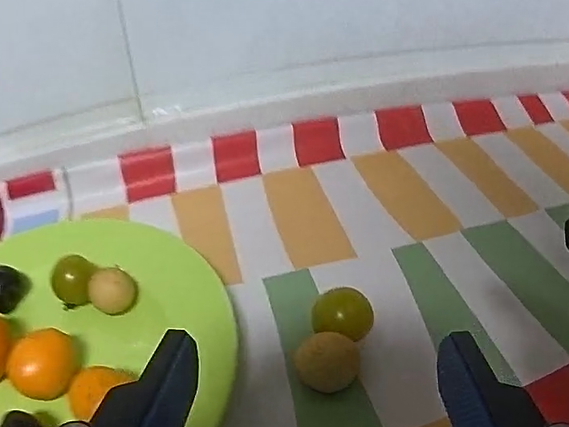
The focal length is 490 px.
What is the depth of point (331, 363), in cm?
20.4
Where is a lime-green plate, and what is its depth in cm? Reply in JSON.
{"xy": [182, 293], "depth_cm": 24.5}
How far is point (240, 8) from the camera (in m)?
0.337
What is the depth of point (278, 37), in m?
0.360
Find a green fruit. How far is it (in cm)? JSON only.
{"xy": [343, 311], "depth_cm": 22.7}
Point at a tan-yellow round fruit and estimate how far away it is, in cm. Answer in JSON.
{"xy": [324, 362], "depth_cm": 20.5}
